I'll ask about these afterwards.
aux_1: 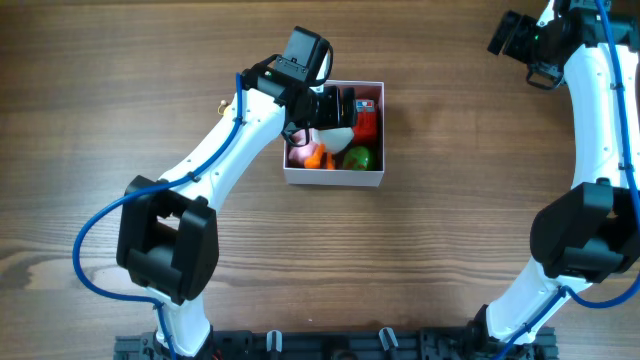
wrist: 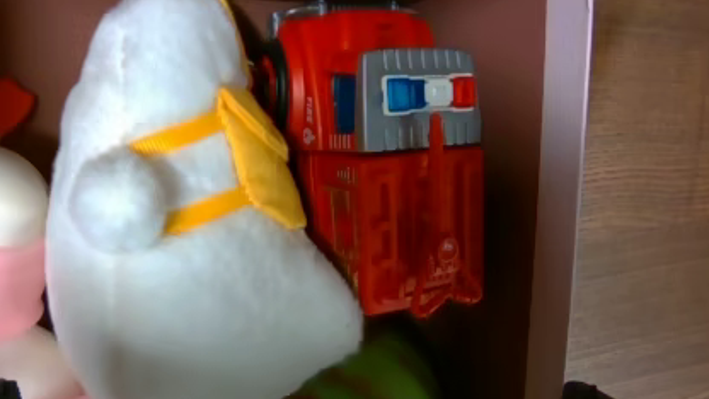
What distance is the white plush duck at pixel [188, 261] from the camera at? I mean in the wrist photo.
131 mm
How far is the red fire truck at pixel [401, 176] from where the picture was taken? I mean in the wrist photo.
156 mm
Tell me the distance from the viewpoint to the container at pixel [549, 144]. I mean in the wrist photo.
163 mm
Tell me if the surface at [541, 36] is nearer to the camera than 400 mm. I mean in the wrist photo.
yep
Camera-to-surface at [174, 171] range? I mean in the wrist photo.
130 mm
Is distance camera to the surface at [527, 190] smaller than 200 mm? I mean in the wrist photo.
yep
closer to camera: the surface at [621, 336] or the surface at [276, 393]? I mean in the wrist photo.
the surface at [276, 393]
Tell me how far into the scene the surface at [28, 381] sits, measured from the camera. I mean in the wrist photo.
135 mm
